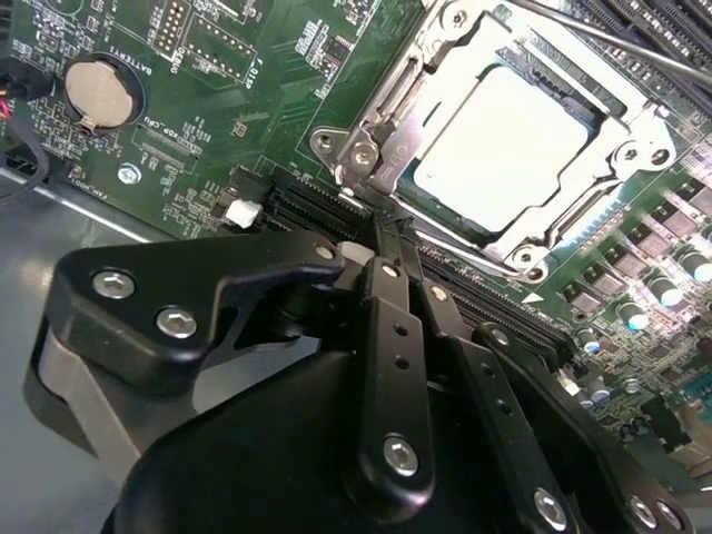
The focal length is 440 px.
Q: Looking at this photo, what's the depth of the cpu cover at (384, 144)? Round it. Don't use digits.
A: fourteen centimetres
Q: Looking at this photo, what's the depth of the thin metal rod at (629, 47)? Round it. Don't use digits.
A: twelve centimetres
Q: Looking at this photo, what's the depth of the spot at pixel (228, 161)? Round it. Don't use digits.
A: fifteen centimetres
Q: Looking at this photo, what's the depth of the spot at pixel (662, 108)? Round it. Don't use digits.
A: thirteen centimetres
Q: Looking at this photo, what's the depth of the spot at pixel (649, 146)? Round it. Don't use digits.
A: fourteen centimetres
